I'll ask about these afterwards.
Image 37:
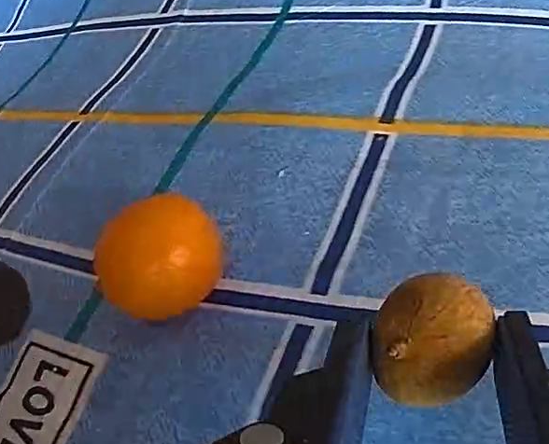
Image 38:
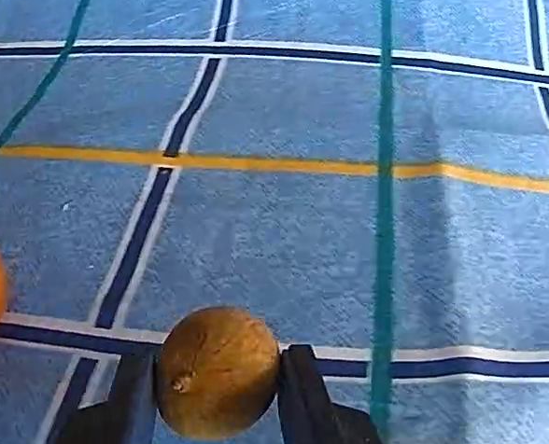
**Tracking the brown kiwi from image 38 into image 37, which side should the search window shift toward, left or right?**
Right.

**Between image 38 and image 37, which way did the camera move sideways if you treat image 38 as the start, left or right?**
Left.

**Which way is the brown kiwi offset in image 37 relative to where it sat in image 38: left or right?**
Right.

